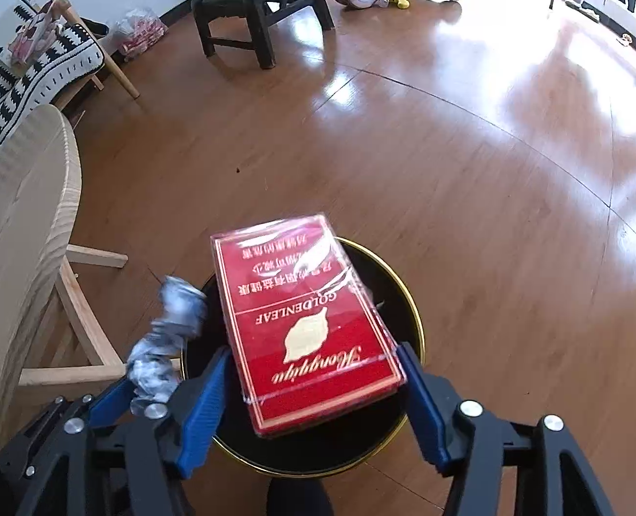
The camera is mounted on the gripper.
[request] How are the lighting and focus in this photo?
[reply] The scene is bright with strong glare on the floor at the upper right, and it is mostly in focus, though the crumpled wad on the left looks a bit blurred.
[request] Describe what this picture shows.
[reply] A two-jawed gripper with blue pads has a red cigarette pack between its jaws above a round black bin with a gold rim, on a shiny brown floor with wooden furniture nearby.
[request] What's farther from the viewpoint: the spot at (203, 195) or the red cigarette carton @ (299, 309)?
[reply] spot at (203, 195)
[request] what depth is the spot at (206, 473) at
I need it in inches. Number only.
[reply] 17.9
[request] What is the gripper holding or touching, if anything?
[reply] A red cigarette pack is between the gripper's jaws, and a crumpled silvery-white wad is by the left jaw.
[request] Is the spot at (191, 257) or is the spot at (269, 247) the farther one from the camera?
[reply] spot at (191, 257)
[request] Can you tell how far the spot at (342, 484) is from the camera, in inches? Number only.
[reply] 16.2
